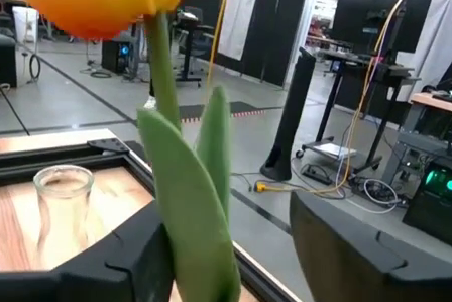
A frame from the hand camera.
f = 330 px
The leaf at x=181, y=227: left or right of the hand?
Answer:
Left.
